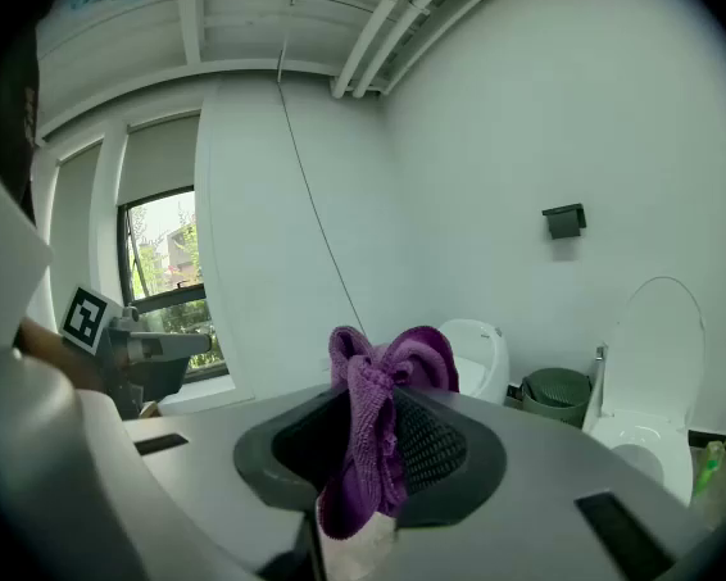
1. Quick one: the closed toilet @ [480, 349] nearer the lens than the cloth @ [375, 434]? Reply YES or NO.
NO.
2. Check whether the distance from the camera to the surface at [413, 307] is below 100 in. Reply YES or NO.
YES.
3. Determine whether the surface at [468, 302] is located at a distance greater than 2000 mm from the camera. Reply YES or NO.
NO.
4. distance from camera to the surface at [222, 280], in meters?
1.057 m.
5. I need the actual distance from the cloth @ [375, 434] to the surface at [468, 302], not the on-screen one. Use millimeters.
1360 mm.
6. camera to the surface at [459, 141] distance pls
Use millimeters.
939 mm.
